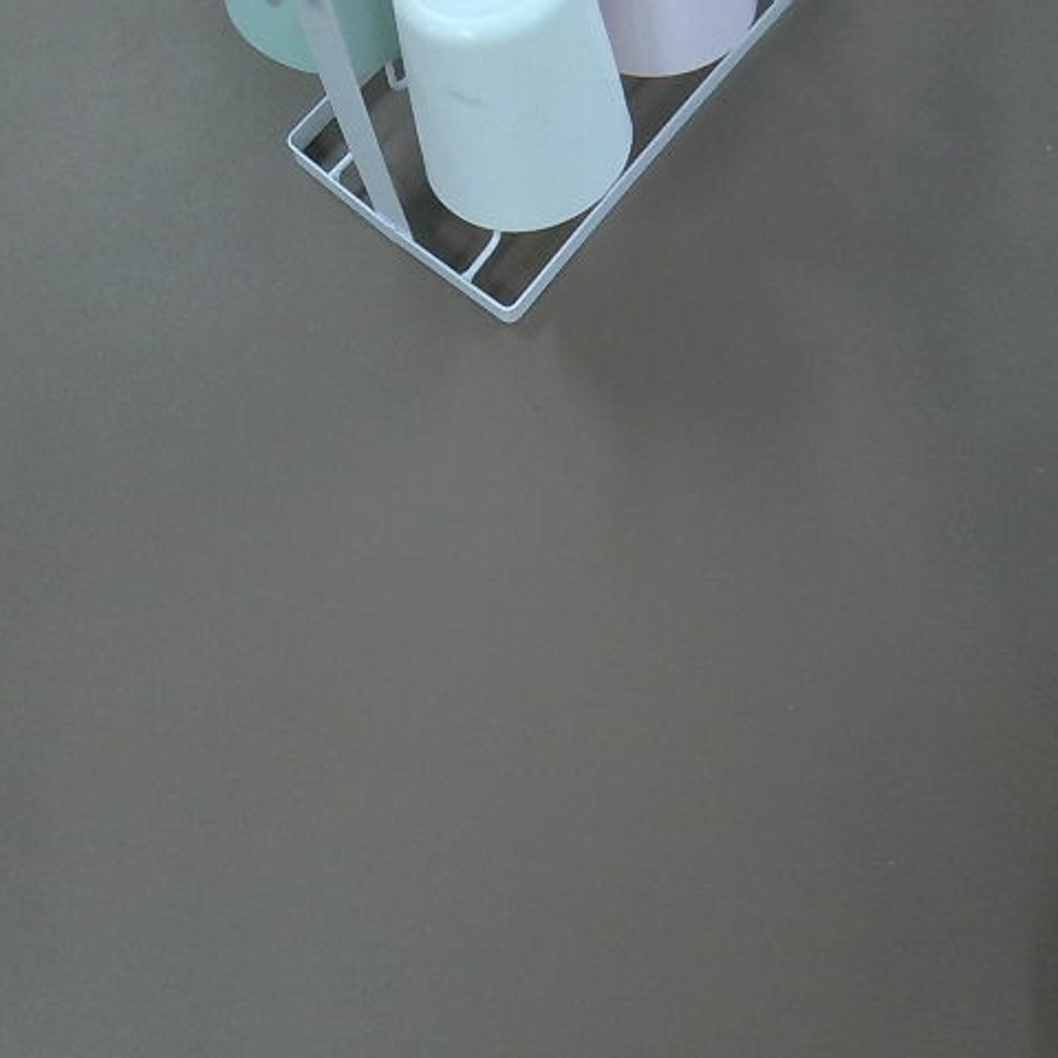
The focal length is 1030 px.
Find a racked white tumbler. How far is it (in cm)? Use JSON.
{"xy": [514, 82], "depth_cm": 30.6}
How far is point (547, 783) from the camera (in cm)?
40.6
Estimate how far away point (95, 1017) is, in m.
0.40
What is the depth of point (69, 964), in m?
0.40
